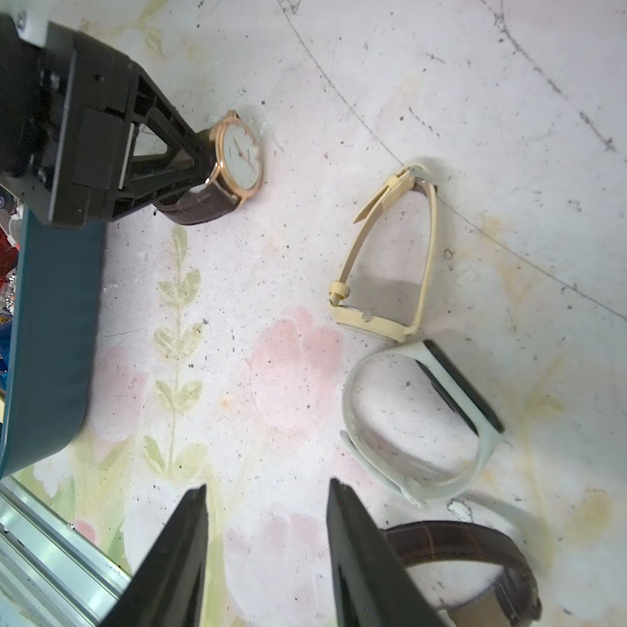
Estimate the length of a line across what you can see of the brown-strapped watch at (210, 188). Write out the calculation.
Actual size: about 6.4 cm
Opposite edges: (186, 224), (251, 131)
Size in pixels = sqrt((251 - 186)^2 + (224 - 131)^2) = 113 px
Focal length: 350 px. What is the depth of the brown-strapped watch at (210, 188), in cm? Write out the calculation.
Depth = focal length * actual size / size in pixels = 350 * 6.4 / 113 = 19.8 cm
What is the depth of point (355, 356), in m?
0.186
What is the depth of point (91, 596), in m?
0.258
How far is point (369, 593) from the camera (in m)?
0.061
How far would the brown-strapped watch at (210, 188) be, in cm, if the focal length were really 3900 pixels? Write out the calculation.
Depth = focal length * actual size / size in pixels = 3900 * 6.4 / 113 = 220.9 cm
